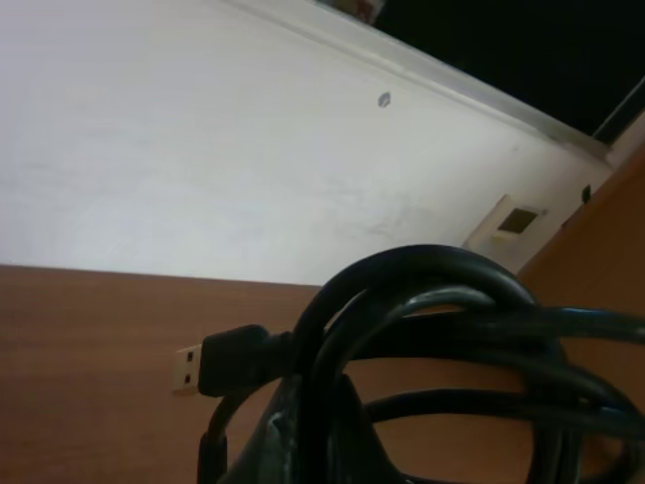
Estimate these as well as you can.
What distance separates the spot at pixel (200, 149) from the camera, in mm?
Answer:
502 millimetres
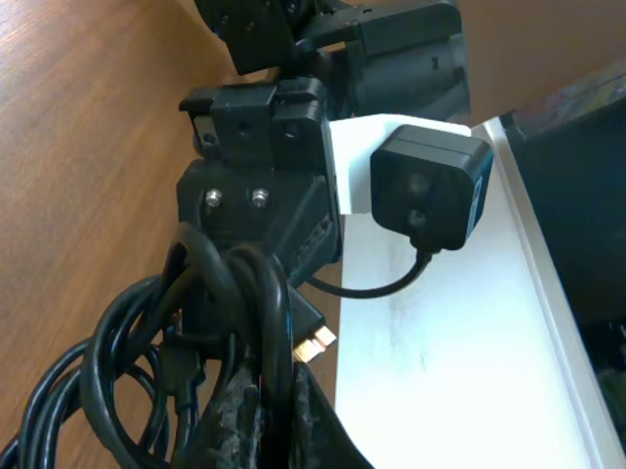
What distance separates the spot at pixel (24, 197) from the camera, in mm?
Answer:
436 millimetres
